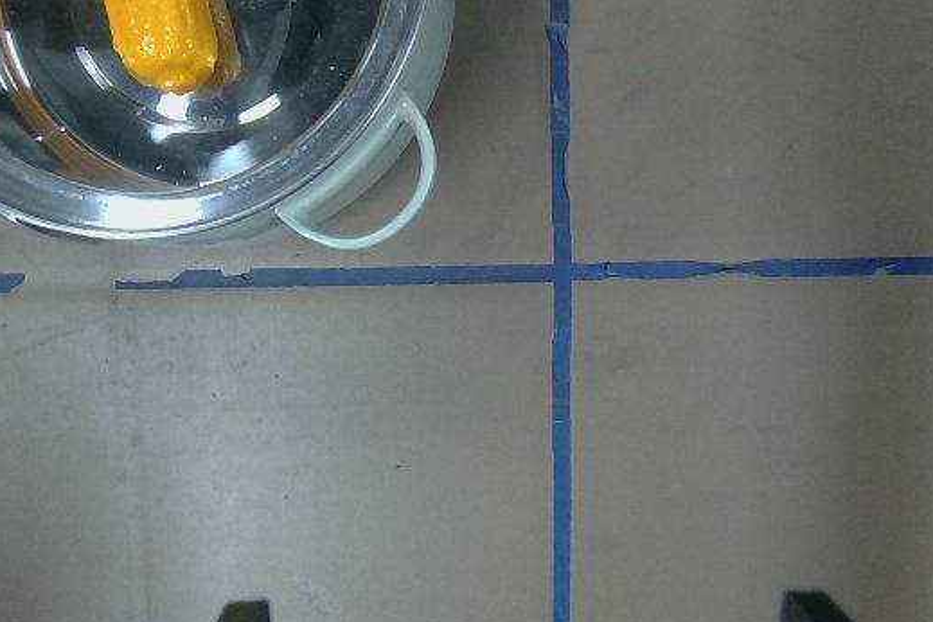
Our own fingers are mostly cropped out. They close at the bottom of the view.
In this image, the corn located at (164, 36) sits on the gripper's left.
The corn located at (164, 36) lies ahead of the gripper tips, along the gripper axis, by 8.8in.
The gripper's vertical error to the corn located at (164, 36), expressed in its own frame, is 6.1in up.
